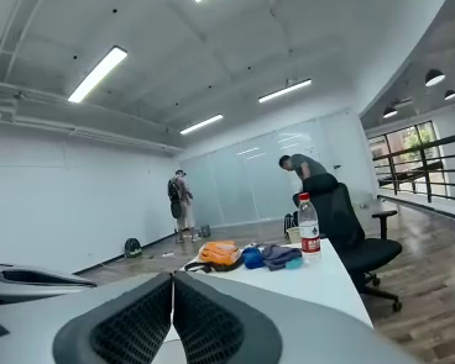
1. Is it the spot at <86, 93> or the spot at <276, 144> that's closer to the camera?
The spot at <86, 93>
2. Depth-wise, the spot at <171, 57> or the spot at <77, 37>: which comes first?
The spot at <77, 37>
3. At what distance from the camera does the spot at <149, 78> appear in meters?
3.54 m
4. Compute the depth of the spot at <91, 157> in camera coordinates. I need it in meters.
3.41 m
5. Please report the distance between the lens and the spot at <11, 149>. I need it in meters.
1.85 m
